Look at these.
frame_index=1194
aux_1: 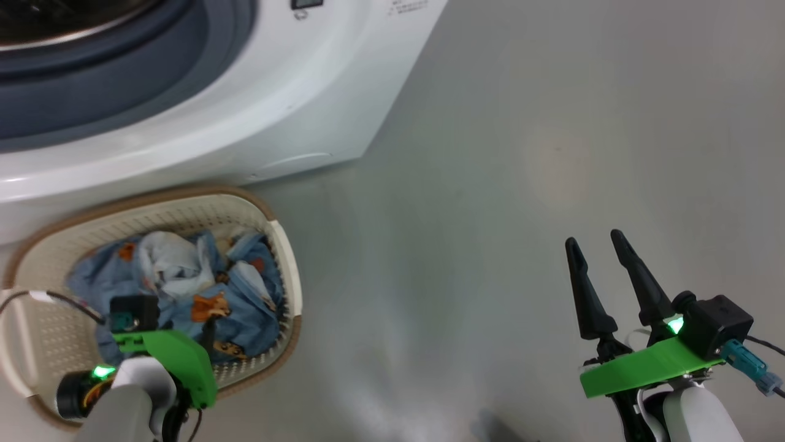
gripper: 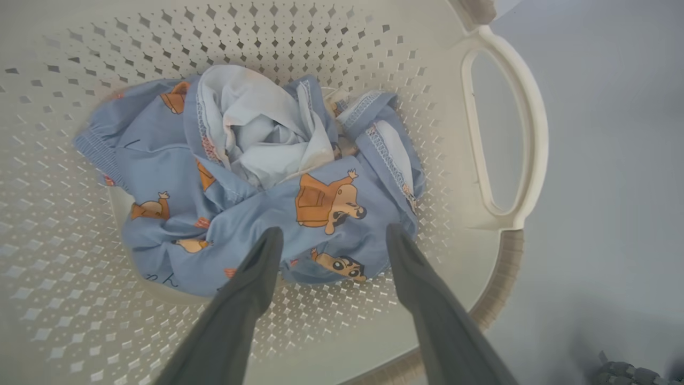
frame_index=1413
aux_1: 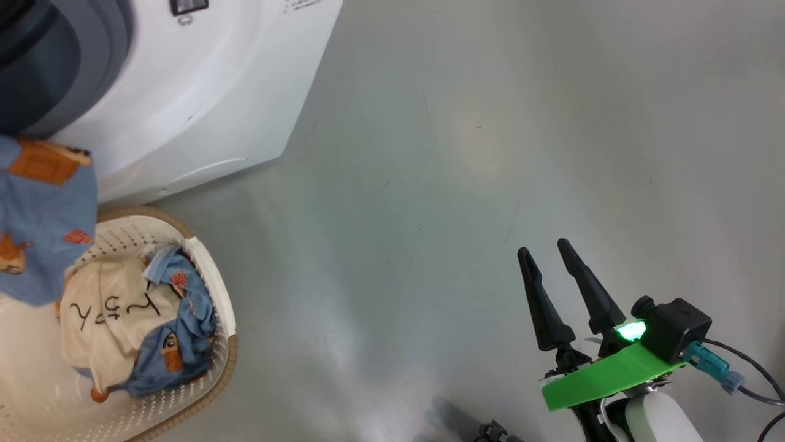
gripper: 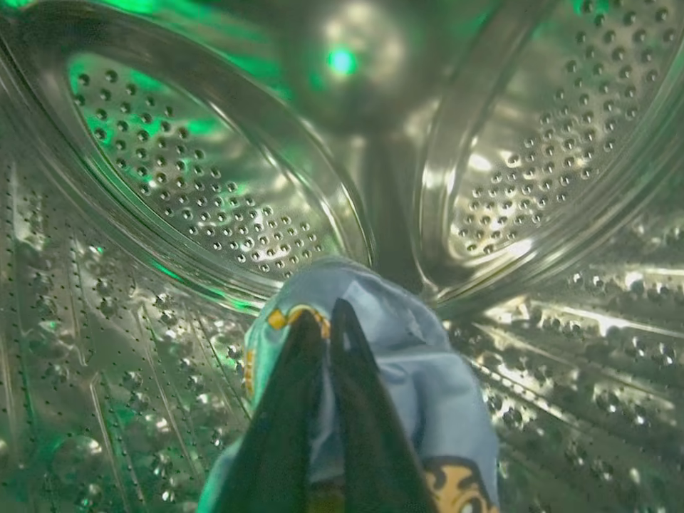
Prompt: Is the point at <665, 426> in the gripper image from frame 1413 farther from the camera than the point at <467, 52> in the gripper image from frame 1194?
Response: yes

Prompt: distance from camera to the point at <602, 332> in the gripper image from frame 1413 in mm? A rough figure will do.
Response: roughly 244 mm

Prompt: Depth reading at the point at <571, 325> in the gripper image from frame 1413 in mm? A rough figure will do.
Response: roughly 260 mm

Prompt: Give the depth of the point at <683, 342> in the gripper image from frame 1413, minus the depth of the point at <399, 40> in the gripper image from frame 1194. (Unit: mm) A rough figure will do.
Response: 47 mm

